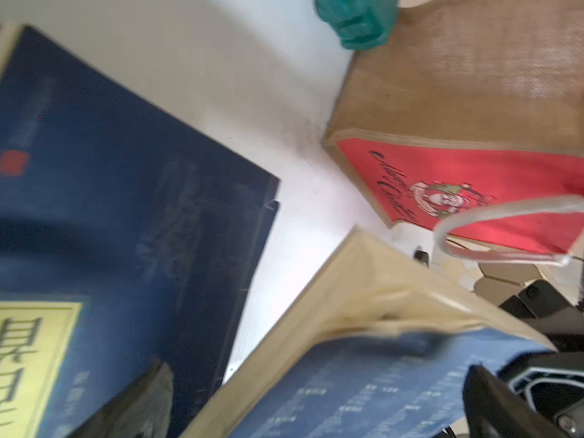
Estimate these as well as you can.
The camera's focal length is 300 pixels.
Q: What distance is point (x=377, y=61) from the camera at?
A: 31.6 centimetres
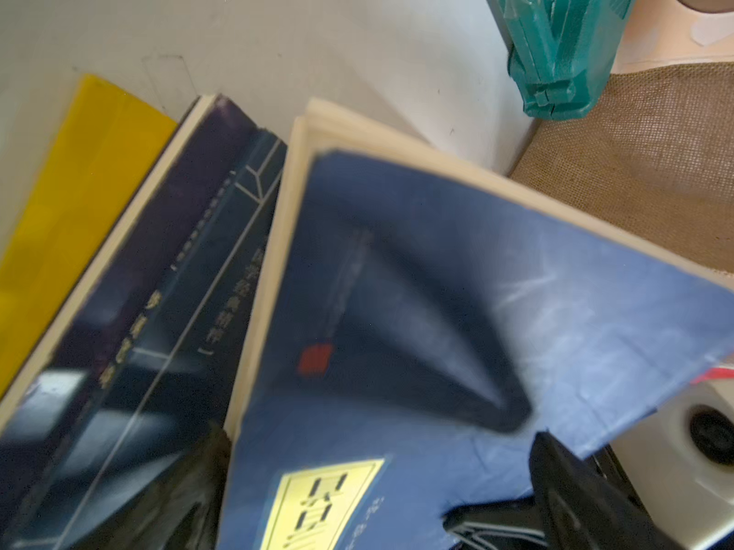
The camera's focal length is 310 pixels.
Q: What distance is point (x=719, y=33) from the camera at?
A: 39.1 centimetres
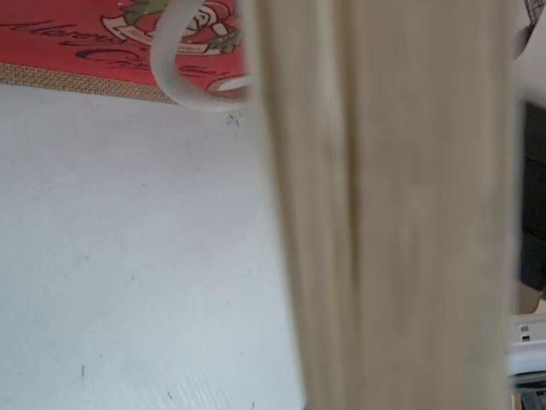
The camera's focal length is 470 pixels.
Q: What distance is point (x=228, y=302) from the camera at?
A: 45.8 centimetres
